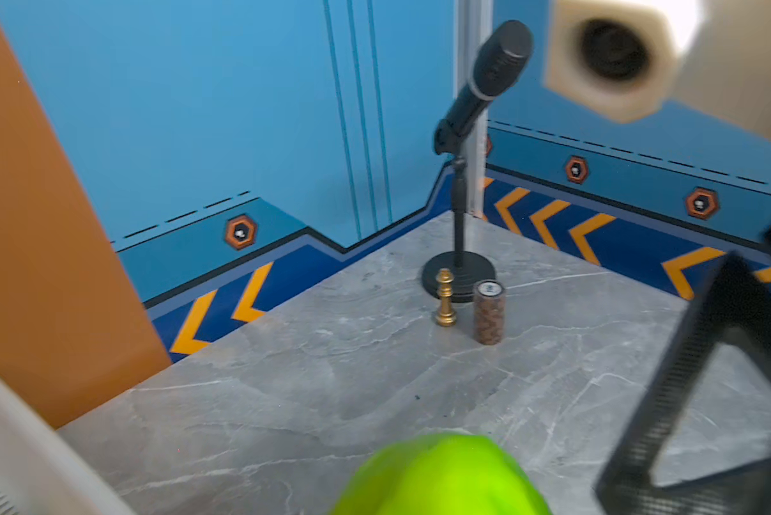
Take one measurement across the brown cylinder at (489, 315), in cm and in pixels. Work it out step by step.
Real span ≈ 7.9 cm
Endpoints: (489, 279), (489, 344)
Span in the image = 344 − 279 = 65 px
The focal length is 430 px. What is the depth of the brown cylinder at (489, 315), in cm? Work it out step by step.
Depth = focal length × real span / span in the image = 430 × 7.9 / 65 = 52.3 cm
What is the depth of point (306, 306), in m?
0.62
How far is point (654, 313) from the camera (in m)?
0.60
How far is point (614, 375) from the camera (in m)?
0.52
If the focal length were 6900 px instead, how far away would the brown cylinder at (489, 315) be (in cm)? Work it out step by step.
Depth = focal length × real span / span in the image = 6900 × 7.9 / 65 = 838.6 cm
